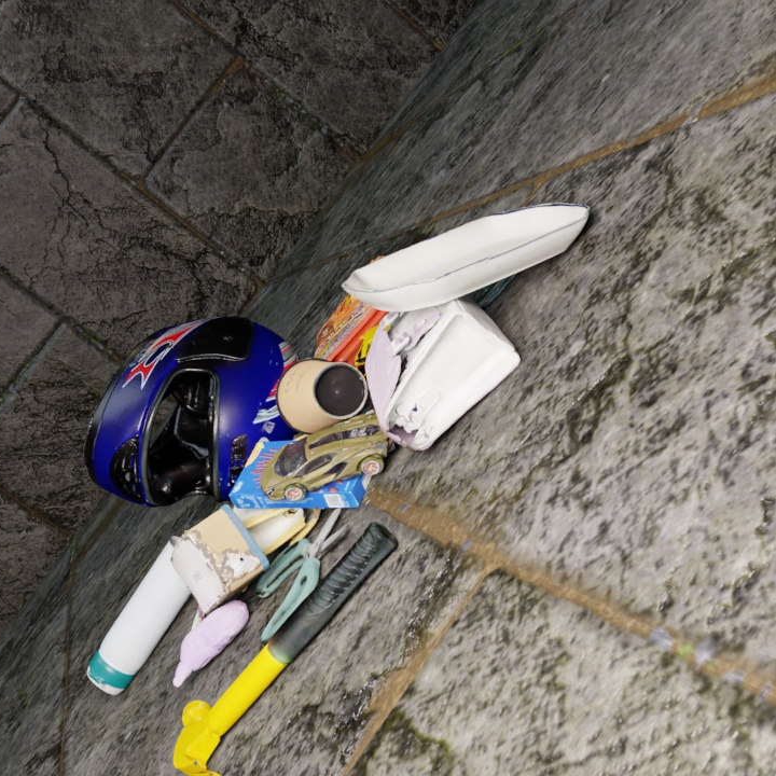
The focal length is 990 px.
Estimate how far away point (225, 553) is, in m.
1.084
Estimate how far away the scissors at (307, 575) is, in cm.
103.5
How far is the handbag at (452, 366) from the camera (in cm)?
100.7
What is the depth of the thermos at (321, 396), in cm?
112.2
